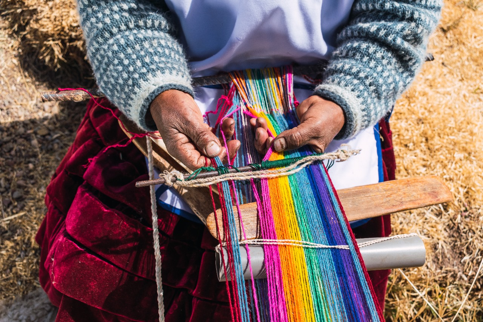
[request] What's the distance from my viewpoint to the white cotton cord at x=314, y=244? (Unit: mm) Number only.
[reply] 657
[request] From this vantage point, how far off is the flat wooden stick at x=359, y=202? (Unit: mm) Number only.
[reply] 747
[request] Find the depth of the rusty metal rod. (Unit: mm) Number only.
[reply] 679
